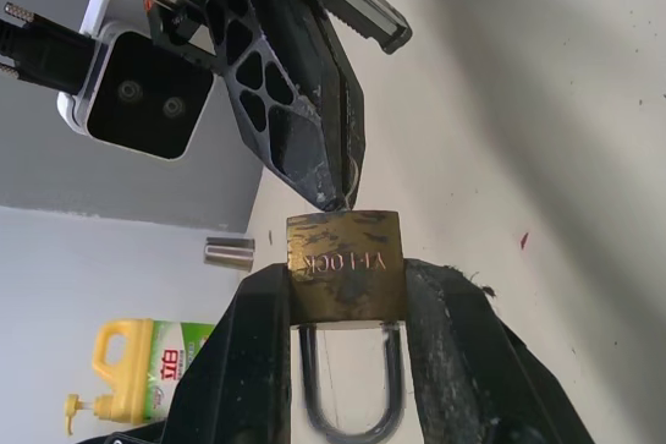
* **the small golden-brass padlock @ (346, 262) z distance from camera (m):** 0.095
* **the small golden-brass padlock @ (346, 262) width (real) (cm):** 2.2
